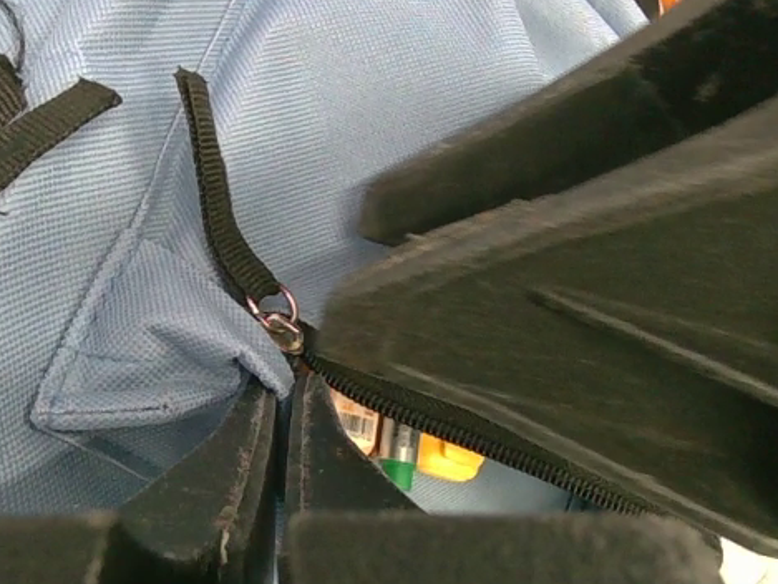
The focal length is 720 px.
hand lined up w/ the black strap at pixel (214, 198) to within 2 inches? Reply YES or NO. YES
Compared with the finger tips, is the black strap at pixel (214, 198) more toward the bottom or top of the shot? The black strap at pixel (214, 198) is nearer the top of the shot than the finger tips.
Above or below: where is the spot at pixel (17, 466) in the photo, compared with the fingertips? The spot at pixel (17, 466) appears below the fingertips in the photo.
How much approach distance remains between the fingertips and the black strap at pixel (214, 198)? About 1.1 inches along the axis.
